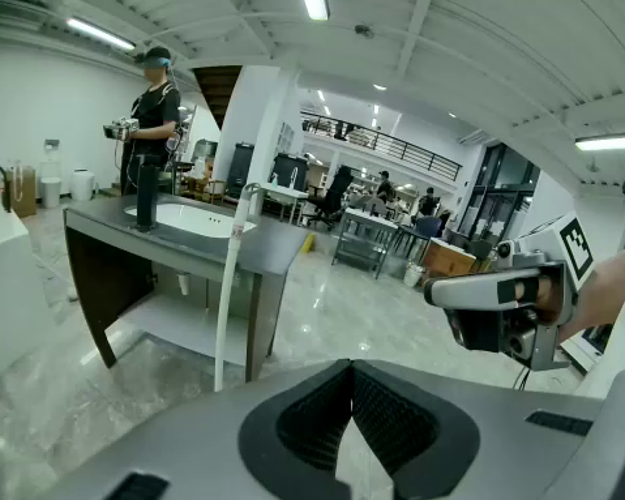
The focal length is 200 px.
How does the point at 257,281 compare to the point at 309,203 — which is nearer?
the point at 257,281

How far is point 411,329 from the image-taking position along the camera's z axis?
1.56 meters

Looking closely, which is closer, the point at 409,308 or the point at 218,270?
the point at 218,270

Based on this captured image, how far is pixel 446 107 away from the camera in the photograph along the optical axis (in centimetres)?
213.0

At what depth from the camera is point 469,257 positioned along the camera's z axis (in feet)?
6.80

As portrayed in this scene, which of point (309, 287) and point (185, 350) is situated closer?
point (185, 350)

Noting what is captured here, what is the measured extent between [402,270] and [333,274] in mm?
1386

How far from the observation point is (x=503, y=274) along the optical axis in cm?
11.6

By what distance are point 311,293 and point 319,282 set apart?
25.8 centimetres

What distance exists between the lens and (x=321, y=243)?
302.1 centimetres

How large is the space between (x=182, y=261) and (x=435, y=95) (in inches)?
132.66

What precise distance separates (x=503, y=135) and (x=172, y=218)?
390.2 centimetres

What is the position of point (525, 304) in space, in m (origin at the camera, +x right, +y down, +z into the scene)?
(0.184, 0.046, 0.109)

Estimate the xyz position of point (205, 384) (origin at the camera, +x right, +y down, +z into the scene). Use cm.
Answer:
(-52.0, 60.7, 76.9)

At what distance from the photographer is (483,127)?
2.04 meters

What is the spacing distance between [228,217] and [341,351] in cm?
102.3

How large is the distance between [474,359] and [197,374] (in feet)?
6.75

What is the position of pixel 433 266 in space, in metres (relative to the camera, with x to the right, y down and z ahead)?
(1.582, 0.209, 2.277)

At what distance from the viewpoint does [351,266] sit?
2.70m

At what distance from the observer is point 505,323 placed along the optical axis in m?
0.14

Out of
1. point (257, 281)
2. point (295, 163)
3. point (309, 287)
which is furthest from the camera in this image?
point (295, 163)

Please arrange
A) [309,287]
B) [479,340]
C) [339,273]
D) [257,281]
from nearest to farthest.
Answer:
[479,340] → [257,281] → [309,287] → [339,273]

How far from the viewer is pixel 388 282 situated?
2.48 meters
